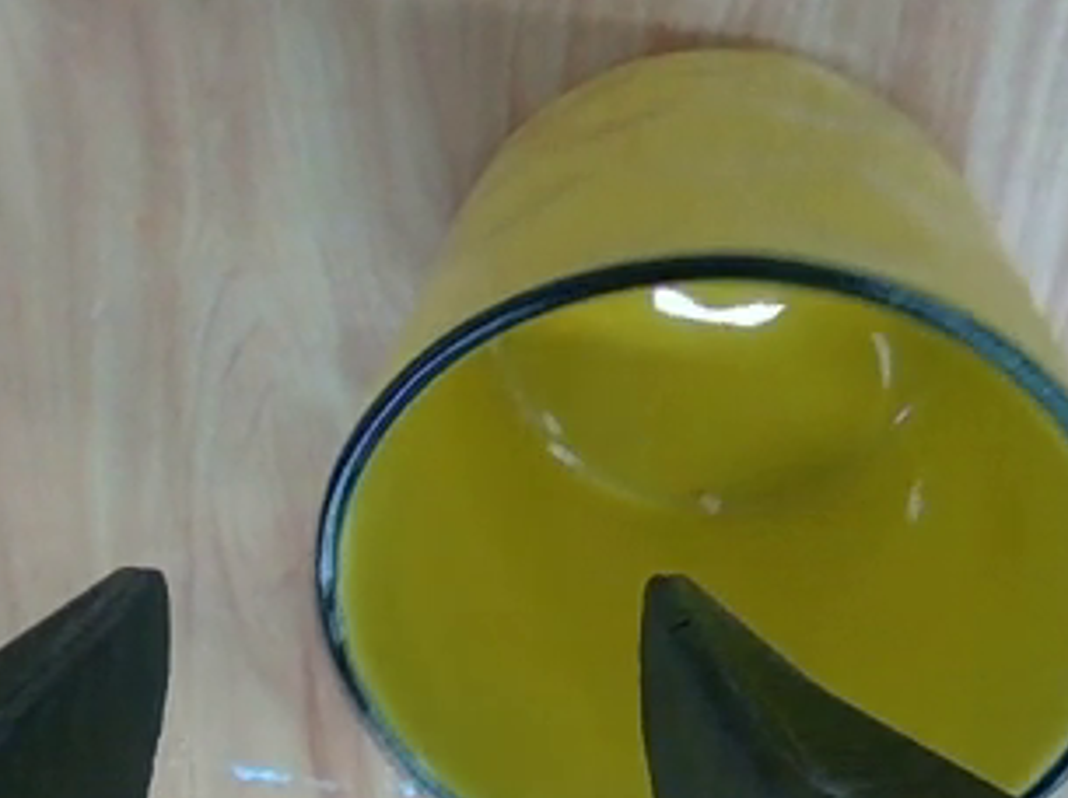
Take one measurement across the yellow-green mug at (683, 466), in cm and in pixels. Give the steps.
True span: about 7.8 cm
Opposite edges: (319, 558), (1066, 370)
Apparent span = sqrt((1066 - 319)^2 + (558 - 370)^2) = 770 px
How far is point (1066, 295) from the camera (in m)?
0.214
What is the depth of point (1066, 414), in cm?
12.7
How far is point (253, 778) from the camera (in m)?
0.296
